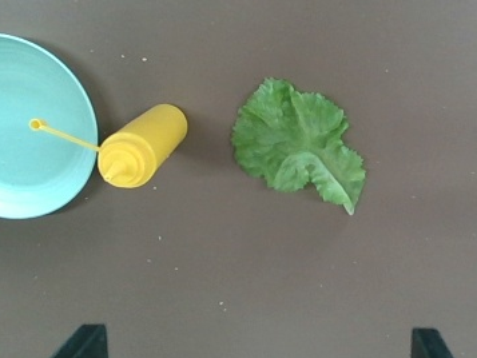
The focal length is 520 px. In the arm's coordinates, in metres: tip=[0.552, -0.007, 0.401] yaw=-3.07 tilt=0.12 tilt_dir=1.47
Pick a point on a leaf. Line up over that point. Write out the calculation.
Leaf: at (299, 143)
Where the gripper would land: (291, 122)
Error right in the picture ≈ 0.007 m
Error up in the picture ≈ -0.024 m
Picture right, in the arm's axes = (cos(yaw), sin(yaw)) = (cos(-3.07), sin(-3.07)) = (-0.997, -0.072)
Picture up, in the arm's axes = (-sin(yaw), cos(yaw)) = (0.072, -0.997)
Move = error right × picture right + error up × picture up = 0.007 × (-0.997, -0.072) + (-0.024) × (0.072, -0.997) = (-0.009, 0.023) m
Target = tip + move = (0.552, -0.007) + (-0.009, 0.023) = (0.543, 0.016) m
Length of the move = √((-0.009)² + 0.023²) = 0.025 m
Already lined up (within 0.02 m)? 0.025 ≥ 0.02, so no
